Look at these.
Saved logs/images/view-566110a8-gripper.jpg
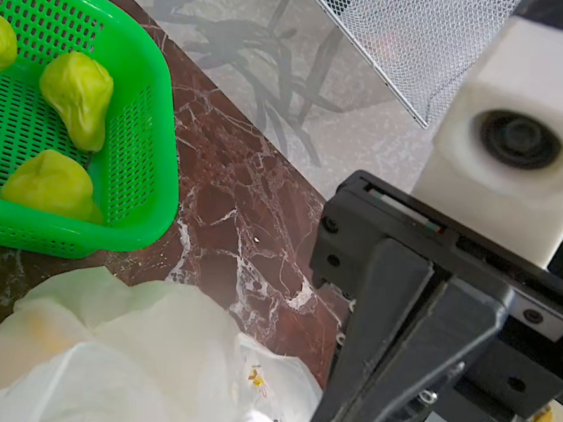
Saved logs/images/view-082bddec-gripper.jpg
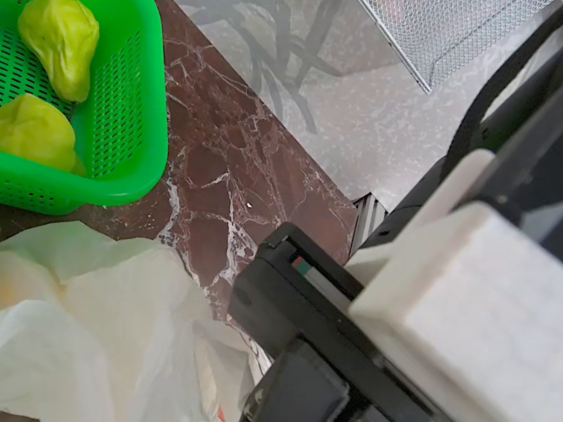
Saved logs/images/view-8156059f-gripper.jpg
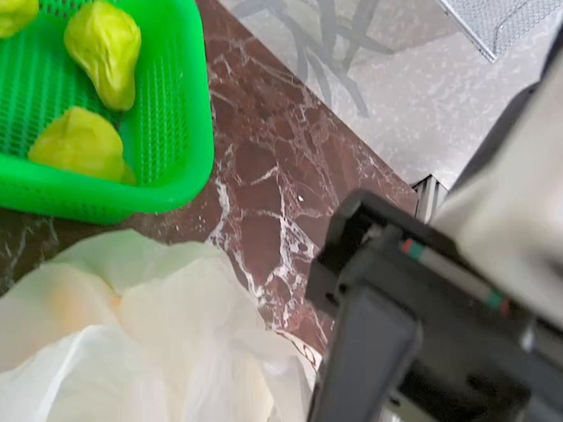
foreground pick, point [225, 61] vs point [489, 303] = Point [489, 303]
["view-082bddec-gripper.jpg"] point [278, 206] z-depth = 59.6 cm
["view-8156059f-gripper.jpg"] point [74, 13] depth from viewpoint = 42.0 cm
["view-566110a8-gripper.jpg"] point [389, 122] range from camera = 73.1 cm
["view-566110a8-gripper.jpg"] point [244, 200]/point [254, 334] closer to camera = Point [254, 334]
